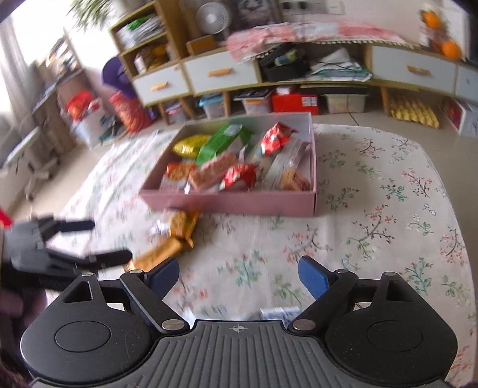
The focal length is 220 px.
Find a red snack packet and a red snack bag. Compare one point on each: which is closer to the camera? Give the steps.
Red snack packet: at (276, 138), depth ≈ 31.4 cm
Red snack bag: at (241, 177), depth ≈ 26.5 cm
Depths: 26.5 < 31.4
Answer: red snack bag
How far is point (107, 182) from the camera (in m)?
0.460
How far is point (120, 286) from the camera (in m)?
0.078
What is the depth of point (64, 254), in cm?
14.9
